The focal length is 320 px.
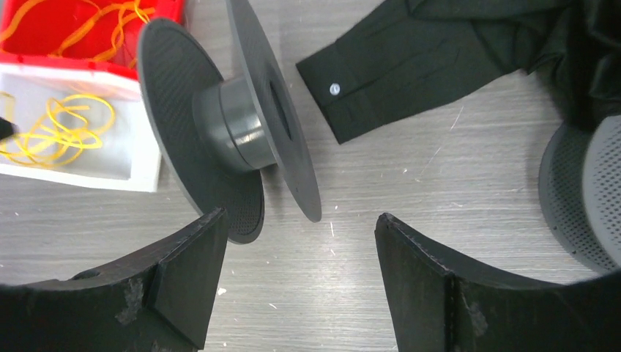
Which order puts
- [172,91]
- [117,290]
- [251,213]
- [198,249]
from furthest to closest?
1. [251,213]
2. [172,91]
3. [198,249]
4. [117,290]

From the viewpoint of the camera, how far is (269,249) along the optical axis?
0.375 m

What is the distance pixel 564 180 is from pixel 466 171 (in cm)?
9.0

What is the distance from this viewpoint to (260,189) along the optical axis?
0.329 metres

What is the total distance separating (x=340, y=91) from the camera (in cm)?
36.3

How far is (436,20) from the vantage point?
0.350 meters

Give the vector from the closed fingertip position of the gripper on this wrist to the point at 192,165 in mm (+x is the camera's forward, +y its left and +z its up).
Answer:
(61, 73, 28)

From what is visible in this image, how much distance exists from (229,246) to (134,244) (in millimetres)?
128

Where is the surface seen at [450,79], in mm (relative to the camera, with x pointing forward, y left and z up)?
(347, -159, 110)

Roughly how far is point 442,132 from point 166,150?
288mm

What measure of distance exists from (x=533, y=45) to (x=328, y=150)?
23.8 centimetres

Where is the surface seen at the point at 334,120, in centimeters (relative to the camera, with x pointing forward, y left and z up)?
(36.3, -3.2, 6.8)

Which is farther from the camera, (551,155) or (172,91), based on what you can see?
(551,155)

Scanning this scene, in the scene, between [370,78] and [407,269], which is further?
[370,78]

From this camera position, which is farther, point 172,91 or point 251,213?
point 251,213

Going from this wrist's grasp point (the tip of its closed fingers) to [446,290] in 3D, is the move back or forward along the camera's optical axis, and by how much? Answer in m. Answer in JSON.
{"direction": "back", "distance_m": 0.075}

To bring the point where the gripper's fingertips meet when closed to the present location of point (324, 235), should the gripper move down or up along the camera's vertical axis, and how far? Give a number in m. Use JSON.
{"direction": "down", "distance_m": 0.045}

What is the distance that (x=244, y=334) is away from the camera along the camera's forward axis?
37.5 cm

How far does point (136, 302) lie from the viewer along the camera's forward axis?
0.232ft

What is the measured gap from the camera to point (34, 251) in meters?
0.422

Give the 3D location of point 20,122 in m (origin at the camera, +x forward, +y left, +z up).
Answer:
(0.372, 0.340, 0.068)

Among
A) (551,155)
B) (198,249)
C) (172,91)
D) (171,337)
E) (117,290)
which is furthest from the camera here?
(551,155)

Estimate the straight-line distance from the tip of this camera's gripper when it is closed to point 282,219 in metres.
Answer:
0.228

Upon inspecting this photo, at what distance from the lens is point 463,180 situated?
0.346 meters

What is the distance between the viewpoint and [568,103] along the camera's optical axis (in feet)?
1.018

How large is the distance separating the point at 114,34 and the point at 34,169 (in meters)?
0.197

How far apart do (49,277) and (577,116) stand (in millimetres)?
645
